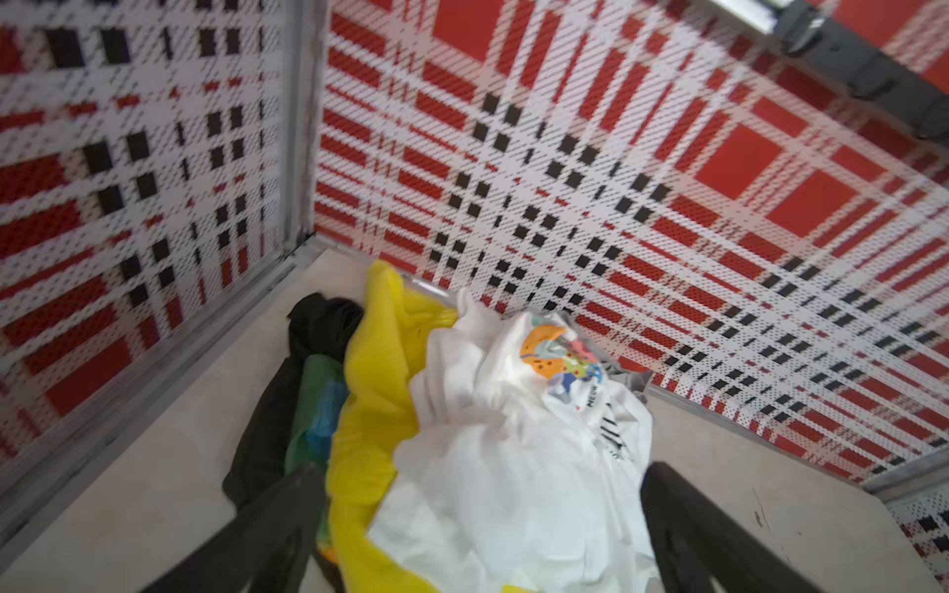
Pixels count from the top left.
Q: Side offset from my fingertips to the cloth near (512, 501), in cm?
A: 2 centimetres to the right.
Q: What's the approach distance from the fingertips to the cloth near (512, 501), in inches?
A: ~3 inches.
